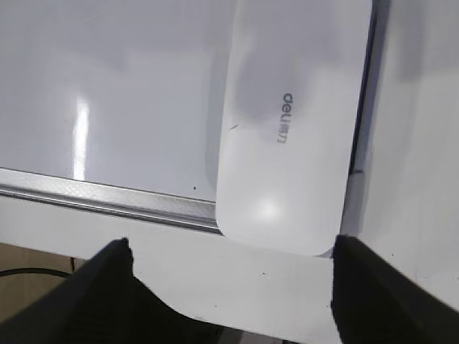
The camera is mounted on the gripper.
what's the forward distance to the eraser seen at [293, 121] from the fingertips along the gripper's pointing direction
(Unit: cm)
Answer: Roughly 7.7 centimeters.
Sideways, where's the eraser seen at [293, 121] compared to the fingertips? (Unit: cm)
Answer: Around 3.1 centimeters right.
